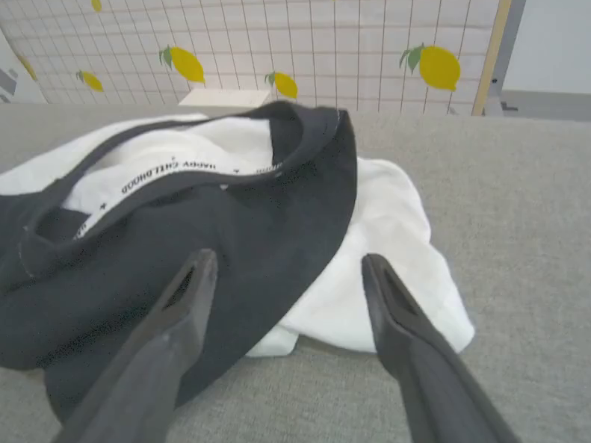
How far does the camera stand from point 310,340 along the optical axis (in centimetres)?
18.1

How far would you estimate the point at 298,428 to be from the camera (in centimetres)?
15.4

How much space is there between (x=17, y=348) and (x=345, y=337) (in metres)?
0.151

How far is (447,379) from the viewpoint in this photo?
0.069 m

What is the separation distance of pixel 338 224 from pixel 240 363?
0.283 feet

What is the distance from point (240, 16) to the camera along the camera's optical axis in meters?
0.810

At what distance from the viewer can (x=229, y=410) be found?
161 mm

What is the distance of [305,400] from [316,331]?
0.030 metres

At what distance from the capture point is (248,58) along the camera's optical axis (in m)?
0.877

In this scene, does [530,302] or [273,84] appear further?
[273,84]

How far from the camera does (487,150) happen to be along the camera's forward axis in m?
0.291

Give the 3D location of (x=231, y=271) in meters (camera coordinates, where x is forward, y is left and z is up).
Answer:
(0.171, 0.030, -0.024)

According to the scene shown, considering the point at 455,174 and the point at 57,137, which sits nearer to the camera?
the point at 455,174

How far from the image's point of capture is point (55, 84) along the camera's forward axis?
43.60 inches

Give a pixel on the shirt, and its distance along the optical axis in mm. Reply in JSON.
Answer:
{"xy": [387, 214], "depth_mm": 207}

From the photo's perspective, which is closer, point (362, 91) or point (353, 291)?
point (353, 291)

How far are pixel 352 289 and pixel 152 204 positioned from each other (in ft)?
0.342

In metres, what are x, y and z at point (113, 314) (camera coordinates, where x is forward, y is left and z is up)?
(0.162, 0.083, -0.043)
